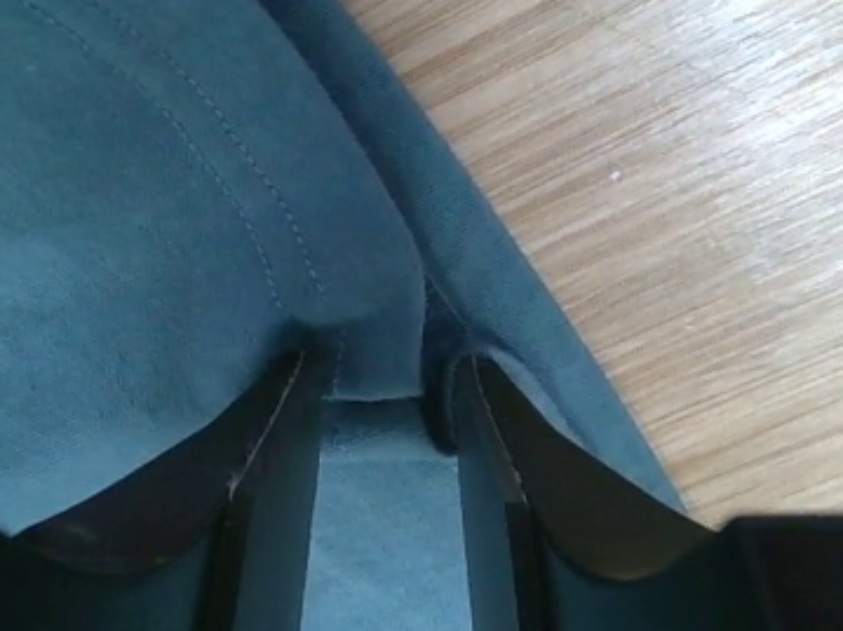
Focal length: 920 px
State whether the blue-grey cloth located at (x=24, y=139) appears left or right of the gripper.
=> left
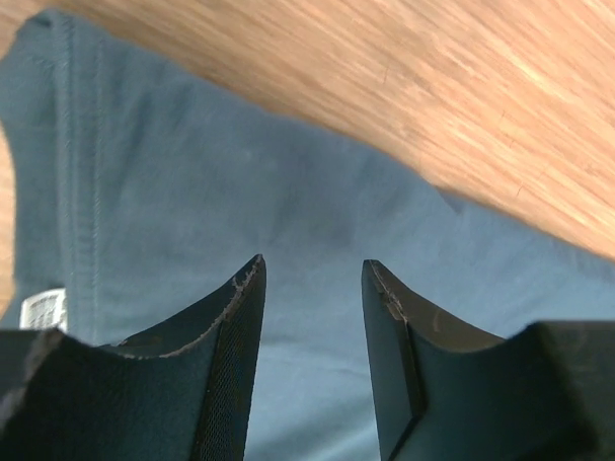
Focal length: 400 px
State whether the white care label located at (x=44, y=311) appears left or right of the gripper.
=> left
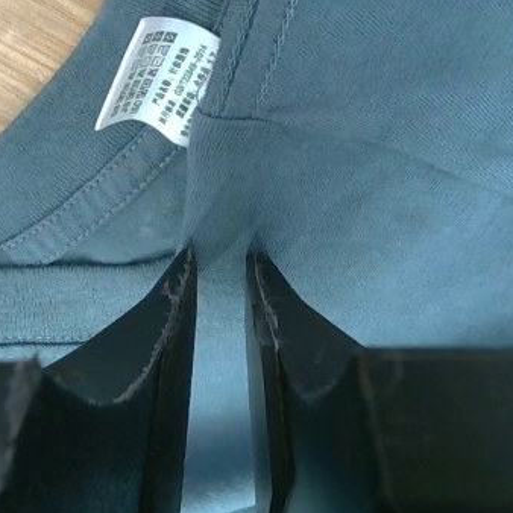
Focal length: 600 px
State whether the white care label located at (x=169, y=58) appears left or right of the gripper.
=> left
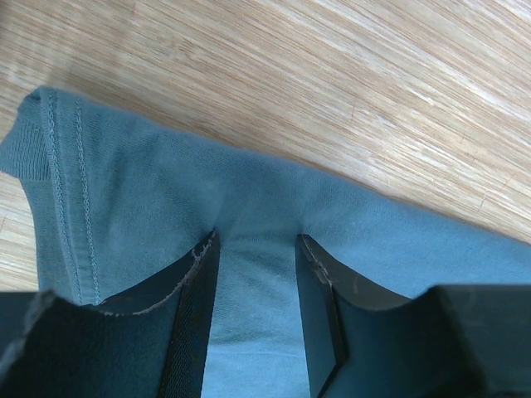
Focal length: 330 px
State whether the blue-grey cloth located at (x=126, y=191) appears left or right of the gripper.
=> left
